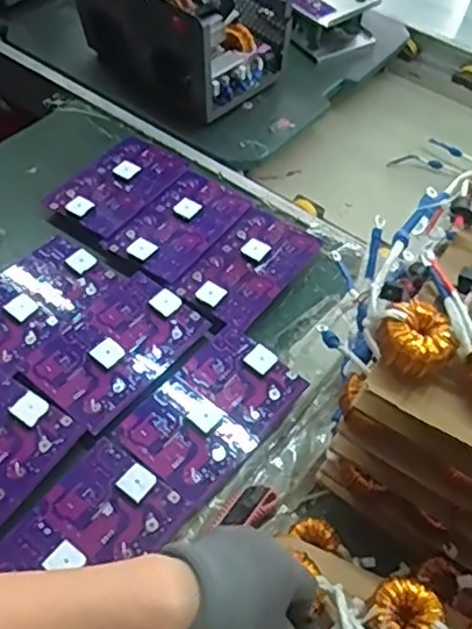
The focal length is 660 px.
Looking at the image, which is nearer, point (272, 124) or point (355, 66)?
point (272, 124)

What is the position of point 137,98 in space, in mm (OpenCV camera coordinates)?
(-182, -402, 1214)

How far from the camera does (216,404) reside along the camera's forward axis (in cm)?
75.3

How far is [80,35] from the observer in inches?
49.99

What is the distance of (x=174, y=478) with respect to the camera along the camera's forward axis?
2.282 ft

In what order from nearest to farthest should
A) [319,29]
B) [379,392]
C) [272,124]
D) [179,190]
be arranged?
[379,392] → [179,190] → [272,124] → [319,29]

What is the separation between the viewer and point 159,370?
77.7 centimetres

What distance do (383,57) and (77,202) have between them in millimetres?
717

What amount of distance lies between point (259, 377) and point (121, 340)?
0.571 feet

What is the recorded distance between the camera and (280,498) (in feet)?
2.351

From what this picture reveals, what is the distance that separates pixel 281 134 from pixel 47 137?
0.386m

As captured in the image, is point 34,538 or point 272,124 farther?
point 272,124

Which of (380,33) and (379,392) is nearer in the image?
(379,392)

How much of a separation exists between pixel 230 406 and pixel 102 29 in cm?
73.0

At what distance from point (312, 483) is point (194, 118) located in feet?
2.264

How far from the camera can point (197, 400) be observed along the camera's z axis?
747mm

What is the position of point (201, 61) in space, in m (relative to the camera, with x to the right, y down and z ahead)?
(-0.053, -0.393, 1.012)

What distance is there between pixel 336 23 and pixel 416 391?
93.4 cm

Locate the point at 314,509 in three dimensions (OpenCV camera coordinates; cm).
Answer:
(8.5, 21.1, 71.8)

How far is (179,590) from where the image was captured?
1.416 ft

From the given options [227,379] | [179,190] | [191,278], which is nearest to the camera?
[227,379]

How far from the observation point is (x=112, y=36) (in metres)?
1.116

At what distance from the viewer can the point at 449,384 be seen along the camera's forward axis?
54.3 centimetres
